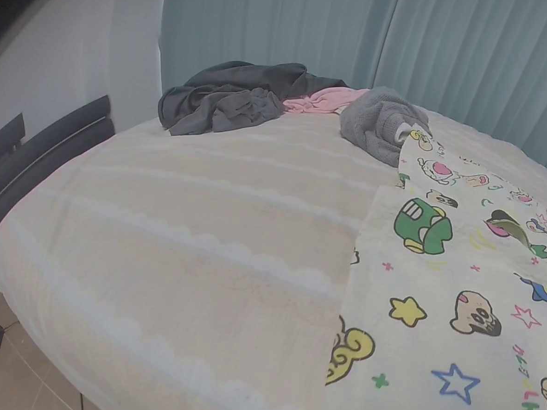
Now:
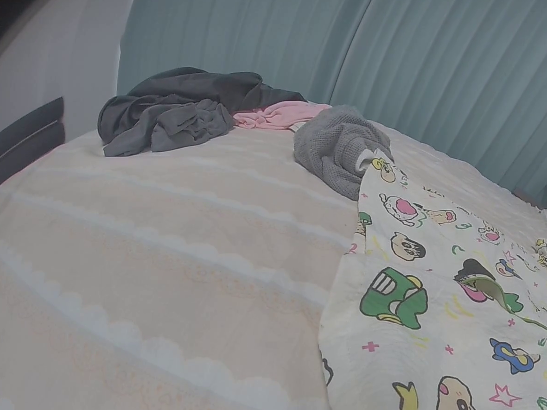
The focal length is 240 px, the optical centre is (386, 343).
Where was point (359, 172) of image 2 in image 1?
[398, 143]
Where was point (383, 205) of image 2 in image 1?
[420, 167]
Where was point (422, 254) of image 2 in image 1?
[454, 206]
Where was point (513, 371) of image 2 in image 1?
[536, 298]
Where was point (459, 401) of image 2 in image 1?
[479, 309]
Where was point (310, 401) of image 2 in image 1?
[347, 286]
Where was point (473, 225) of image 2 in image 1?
[505, 188]
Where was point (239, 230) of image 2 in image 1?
[296, 182]
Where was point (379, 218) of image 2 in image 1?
[417, 178]
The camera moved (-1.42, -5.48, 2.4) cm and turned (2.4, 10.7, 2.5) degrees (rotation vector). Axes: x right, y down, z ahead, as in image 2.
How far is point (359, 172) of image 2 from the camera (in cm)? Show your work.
In image 1: (398, 143)
Lens distortion: too large to triangulate
Depth ≈ 26.7 cm
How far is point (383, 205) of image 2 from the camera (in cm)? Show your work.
In image 1: (420, 167)
Lens distortion: too large to triangulate
Depth ≈ 26.0 cm
